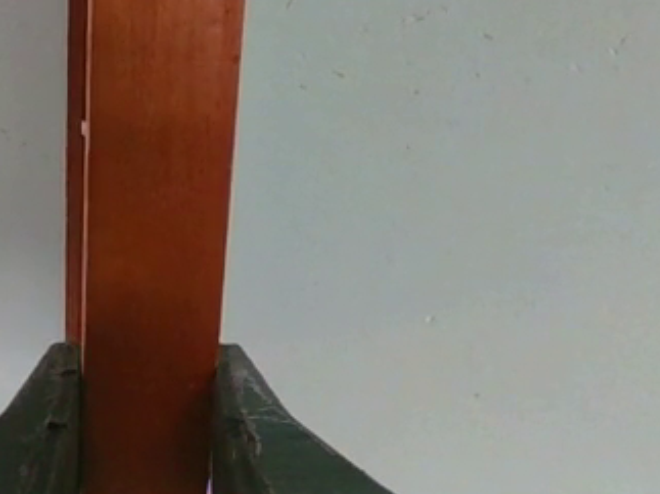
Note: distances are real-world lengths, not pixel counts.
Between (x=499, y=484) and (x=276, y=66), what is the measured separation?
20.4 centimetres

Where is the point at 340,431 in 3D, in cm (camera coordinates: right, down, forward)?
(0.3, 8.7, 42.1)

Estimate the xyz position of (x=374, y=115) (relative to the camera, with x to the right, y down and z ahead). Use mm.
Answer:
(17, -55, 374)

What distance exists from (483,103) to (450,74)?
0.055 feet

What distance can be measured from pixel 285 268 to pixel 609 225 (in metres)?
0.139

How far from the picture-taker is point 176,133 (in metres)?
0.106

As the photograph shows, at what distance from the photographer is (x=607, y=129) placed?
340 millimetres

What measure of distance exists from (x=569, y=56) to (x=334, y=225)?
0.384 feet

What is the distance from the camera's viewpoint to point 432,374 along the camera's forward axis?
0.394 metres

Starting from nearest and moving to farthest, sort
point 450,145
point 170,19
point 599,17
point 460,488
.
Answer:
point 170,19 < point 599,17 < point 450,145 < point 460,488

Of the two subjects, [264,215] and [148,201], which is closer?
[148,201]

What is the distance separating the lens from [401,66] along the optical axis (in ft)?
1.194

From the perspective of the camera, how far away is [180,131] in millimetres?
106

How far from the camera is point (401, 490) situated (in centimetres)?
41.5

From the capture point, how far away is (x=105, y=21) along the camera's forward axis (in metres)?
0.100

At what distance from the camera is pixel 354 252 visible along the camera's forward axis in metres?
0.394

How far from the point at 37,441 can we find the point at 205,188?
0.121 ft

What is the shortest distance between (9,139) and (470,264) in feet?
0.840

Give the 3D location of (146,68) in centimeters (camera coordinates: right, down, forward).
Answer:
(-2.2, -2.1, 10.2)

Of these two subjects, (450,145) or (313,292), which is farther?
(313,292)

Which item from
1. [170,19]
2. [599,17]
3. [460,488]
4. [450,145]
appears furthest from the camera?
[460,488]

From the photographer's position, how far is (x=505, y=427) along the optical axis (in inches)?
15.19
